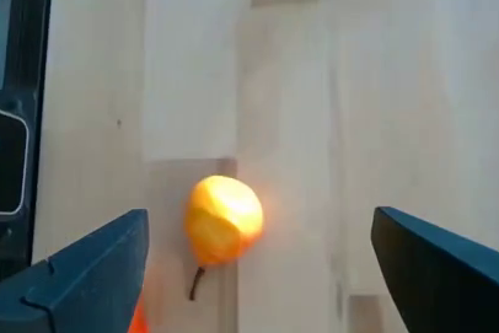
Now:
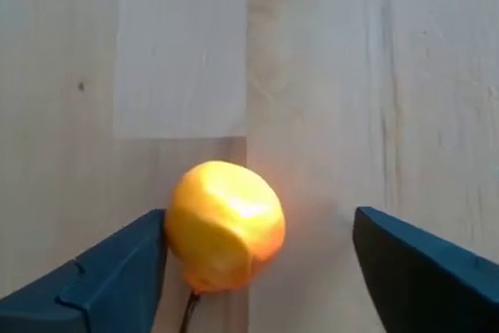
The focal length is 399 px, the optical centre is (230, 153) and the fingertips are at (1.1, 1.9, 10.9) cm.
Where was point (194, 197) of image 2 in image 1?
[203, 200]
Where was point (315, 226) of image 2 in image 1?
[285, 218]
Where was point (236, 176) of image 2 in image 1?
[231, 185]
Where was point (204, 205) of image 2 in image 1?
[210, 205]
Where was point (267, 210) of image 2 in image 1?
[252, 208]
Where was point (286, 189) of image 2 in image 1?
[265, 194]
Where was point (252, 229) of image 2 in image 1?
[242, 221]
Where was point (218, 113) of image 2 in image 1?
[216, 142]
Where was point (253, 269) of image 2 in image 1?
[242, 248]
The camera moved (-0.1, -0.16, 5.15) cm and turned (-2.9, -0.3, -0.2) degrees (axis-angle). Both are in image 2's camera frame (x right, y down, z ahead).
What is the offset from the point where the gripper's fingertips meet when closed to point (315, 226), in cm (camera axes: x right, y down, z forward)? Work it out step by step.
In image 1: (285, 218)
Lens distortion: small
Corrected for the turn = (285, 218) rotated by (2.9, 0.3, 0.2) degrees = (287, 198)
Shift in x = 287 - 315 = -28 px
Pixels from centre = 287 - 230 = 57 px
Depth = (focal length * move right - pixels from centre * move ahead) / shift = (399 * (-0.1) - 57 * 5.15) / (-28) = (-39.9 - 293.55) / (-28) = -333.45 / (-28) = 11.9 cm
Right of the camera = (x - centre x) * depth / focal length = (315 - 230) * 11.9 / 399 = 2.5 cm
Down from the camera = (y - centre y) * depth / focal length = (226 - 153) * 11.9 / 399 = 2.2 cm
From the fingertips = (right, down, depth) - fingertips = (2.5, 2.2, 11.9) - (1.1, 1.9, 10.9) = (1.4, 0.3, 1.0) cm
Would closing now pinch that exact spot? maybe
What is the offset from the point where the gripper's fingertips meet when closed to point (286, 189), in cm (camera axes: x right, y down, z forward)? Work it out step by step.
In image 1: (265, 194)
Lens distortion: small
Corrected for the turn = (265, 194) rotated by (2.9, 0.3, 0.2) degrees = (267, 174)
Shift in x = 267 - 286 = -19 px
Pixels from centre = 267 - 230 = 37 px
Depth = (focal length * move right - pixels from centre * move ahead) / shift = (399 * (-0.1) - 37 * 5.15) / (-19) = (-39.9 - 190.55) / (-19) = -230.45 / (-19) = 12.1 cm
Right of the camera = (x - centre x) * depth / focal length = (286 - 230) * 12.1 / 399 = 1.7 cm
Down from the camera = (y - centre y) * depth / focal length = (189 - 153) * 12.1 / 399 = 1.1 cm
From the fingertips = (right, down, depth) - fingertips = (1.7, 1.1, 12.1) - (1.1, 1.9, 10.9) = (0.6, -0.8, 1.2) cm
Would closing now pinch that exact spot? maybe
